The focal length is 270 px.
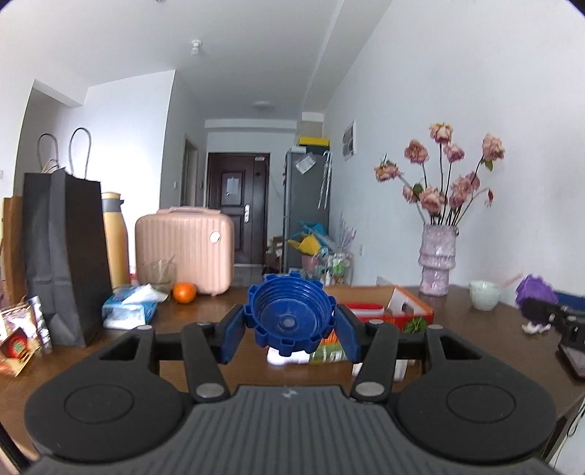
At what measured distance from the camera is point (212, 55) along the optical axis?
7.714 ft

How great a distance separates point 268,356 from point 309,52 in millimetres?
2859

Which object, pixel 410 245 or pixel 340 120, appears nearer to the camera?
pixel 410 245

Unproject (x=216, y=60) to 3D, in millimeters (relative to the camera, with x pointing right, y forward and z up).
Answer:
(-828, 2459, 2036)

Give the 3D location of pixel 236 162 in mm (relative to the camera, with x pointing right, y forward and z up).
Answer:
(-1037, 4954, 1537)

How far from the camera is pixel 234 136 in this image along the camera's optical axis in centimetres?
484.9

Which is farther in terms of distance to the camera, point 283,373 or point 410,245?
point 410,245

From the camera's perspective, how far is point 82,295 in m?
0.390

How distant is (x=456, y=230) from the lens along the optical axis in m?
0.793

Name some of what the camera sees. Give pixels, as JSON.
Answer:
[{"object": "red cardboard box", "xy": [410, 310]}]

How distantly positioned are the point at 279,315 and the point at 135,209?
3101 millimetres

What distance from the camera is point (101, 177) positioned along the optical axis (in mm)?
2589

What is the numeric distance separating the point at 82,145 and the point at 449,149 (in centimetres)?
371.3

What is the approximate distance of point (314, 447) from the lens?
4.1cm

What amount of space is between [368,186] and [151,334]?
2.175 meters

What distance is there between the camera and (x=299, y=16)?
1.708 m

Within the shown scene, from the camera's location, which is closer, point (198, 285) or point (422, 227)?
point (198, 285)

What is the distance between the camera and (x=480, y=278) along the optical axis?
2.745 feet
